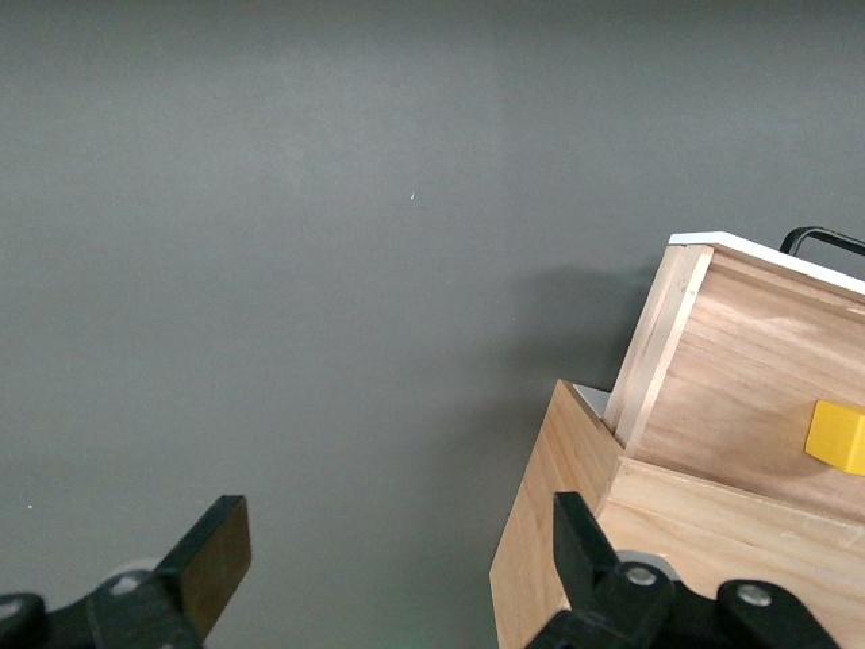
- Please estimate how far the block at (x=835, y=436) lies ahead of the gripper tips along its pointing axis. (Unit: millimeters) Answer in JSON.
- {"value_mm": 265}
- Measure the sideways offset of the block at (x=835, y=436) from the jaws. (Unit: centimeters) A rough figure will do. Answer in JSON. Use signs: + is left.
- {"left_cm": -34}
